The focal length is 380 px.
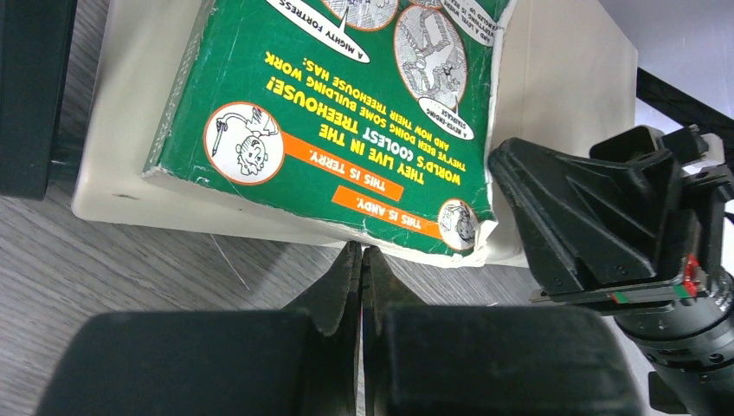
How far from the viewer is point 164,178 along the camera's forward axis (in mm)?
103

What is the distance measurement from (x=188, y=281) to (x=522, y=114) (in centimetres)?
23.0

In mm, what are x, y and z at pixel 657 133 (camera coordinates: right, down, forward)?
(192, -50, 244)

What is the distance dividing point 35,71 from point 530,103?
0.873ft

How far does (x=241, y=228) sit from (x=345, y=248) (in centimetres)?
3.9

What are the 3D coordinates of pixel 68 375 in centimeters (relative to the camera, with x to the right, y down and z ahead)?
(-2.5, 1.4, 3.1)

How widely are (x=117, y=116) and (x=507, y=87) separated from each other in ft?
0.73

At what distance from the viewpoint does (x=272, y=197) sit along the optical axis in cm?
10.9

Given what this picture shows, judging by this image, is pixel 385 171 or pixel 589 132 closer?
pixel 385 171

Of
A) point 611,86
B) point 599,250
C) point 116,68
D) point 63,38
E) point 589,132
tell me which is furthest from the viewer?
point 611,86

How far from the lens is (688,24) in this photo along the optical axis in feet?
1.20

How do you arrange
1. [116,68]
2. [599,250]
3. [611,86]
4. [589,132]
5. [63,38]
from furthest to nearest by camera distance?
[611,86]
[589,132]
[599,250]
[116,68]
[63,38]

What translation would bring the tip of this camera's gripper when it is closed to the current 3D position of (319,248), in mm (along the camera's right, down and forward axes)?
(-20, 0, 32)

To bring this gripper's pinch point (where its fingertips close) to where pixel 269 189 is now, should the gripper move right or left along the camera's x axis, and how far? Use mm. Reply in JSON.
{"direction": "left", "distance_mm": 26}

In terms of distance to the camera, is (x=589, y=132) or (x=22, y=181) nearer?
(x=22, y=181)

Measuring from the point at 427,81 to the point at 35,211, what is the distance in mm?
141

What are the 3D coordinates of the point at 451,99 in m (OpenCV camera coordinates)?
(0.035, -0.046, 0.154)

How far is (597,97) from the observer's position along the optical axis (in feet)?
1.10

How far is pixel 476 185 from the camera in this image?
15.9 cm

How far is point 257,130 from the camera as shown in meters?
0.11

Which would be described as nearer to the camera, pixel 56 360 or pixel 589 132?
pixel 56 360

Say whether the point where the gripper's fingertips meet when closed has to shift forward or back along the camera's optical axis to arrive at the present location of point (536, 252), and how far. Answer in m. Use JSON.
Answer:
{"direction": "forward", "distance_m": 0.033}

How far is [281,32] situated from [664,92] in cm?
43.5

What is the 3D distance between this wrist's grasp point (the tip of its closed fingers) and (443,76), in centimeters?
8.0

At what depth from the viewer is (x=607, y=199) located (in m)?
0.18

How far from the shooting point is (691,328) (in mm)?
181

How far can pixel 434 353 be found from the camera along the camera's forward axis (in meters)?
0.03
